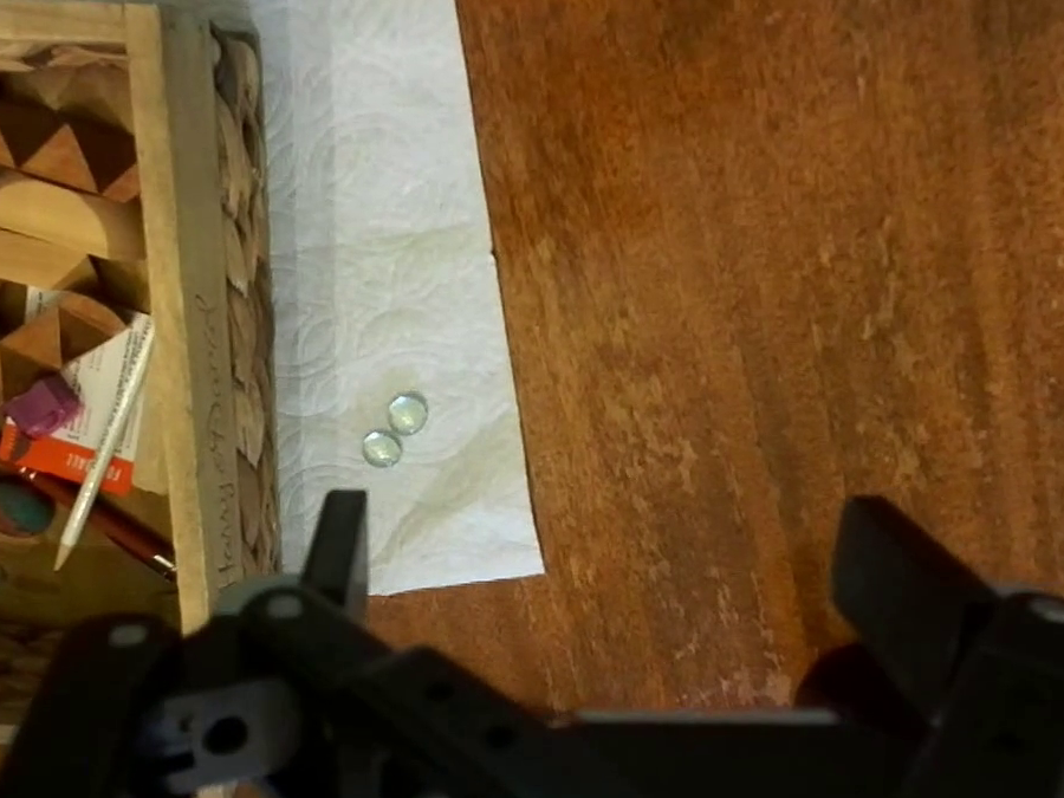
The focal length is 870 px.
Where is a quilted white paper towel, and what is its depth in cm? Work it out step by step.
Location: (389, 305)
Opposite edges: (275, 302), (495, 270)
Apparent size = √((495 - 275)² + (302 - 270)²) = 222 px
Actual size ≈ 10.1 cm
Distance = focal length · actual size / apparent size = 870 · 10.1 / 222 = 39.6 cm
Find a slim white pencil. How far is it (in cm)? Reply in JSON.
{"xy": [127, 397], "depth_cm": 39.7}
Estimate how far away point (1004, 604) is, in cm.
11.9
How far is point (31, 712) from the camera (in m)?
0.094
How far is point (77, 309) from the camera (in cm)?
37.2
